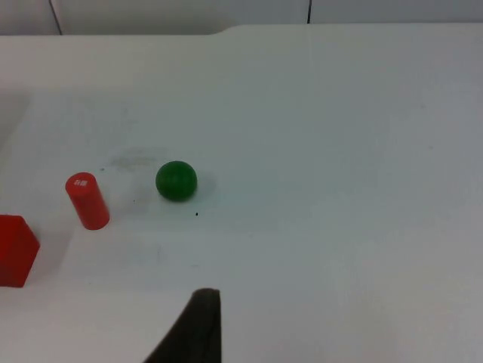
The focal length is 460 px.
(1) To grasp the cylinder, what opening width is needed? Reply in plain English.
Solution: I'd say 27 millimetres.
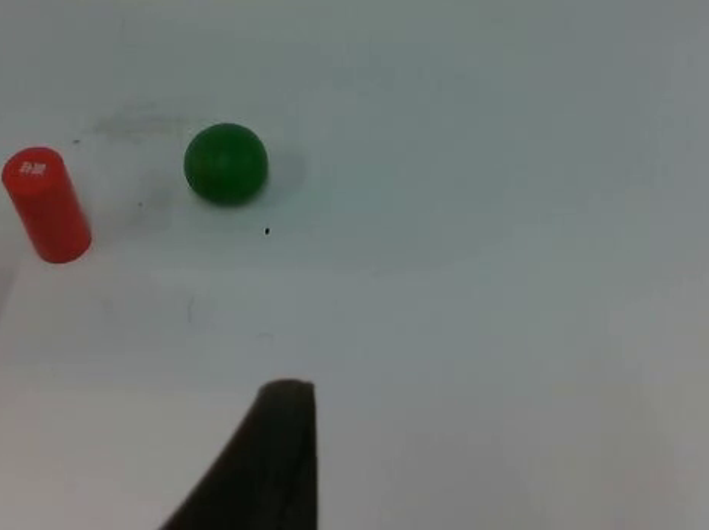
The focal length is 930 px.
(2) To grasp the green ball, what opening width is needed? Reply in plain English.
Solution: I'd say 44 millimetres.
